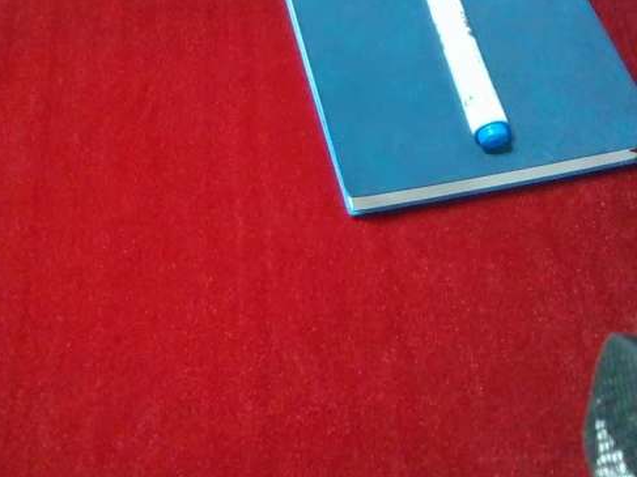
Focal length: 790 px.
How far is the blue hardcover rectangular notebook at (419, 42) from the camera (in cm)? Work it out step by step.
Physical size ≈ 15.4 cm
Endpoints: (305, 64), (592, 10)
Size in the image = √((592 - 305)² + (64 - 10)²) = 292 px
Depth = focal length · physical size / size in the image = 790 · 15.4 / 292 = 41.7 cm
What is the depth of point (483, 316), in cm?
35.8
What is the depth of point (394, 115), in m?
0.40
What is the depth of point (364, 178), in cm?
38.3
